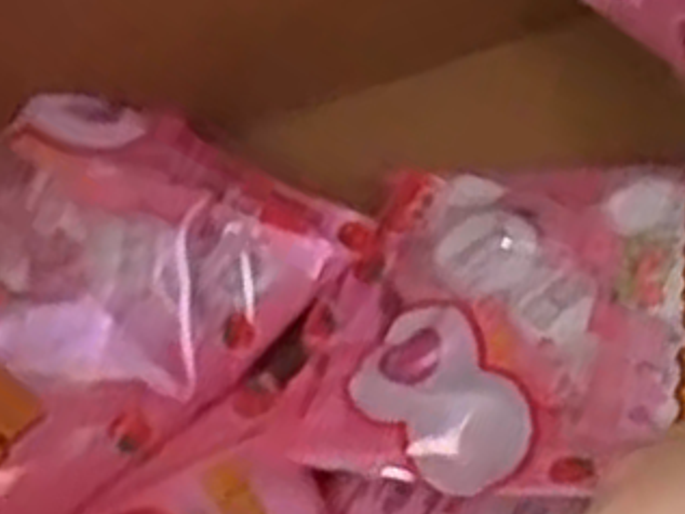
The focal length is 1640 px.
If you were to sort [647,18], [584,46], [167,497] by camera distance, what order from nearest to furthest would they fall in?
[167,497]
[647,18]
[584,46]

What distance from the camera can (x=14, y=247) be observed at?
576mm

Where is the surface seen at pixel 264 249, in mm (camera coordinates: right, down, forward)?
(-27, -3, 581)

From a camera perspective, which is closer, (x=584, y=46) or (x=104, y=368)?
(x=104, y=368)

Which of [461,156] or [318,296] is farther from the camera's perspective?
[461,156]

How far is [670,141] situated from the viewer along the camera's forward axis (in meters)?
0.677

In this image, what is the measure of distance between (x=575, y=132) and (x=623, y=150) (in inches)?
0.84

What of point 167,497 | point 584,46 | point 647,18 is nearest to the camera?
point 167,497

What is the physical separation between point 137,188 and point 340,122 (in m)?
0.126

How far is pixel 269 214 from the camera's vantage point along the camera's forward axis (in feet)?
1.912

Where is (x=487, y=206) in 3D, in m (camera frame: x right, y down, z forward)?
(0.053, -0.018, 0.594)

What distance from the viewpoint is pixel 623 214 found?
0.569 metres

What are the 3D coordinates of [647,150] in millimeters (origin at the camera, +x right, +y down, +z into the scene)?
(128, -45, 681)

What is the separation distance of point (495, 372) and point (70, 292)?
0.487 ft

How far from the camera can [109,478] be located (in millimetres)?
540

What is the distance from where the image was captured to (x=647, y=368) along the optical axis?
0.526 m

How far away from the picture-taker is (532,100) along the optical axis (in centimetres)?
67.7

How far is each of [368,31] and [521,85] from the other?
69 mm

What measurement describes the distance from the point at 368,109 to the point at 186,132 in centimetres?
10.5

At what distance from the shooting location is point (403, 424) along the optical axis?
0.522m

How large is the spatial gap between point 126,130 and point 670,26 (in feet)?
0.660

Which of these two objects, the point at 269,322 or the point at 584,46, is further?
the point at 584,46

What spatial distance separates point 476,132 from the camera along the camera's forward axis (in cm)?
68.5
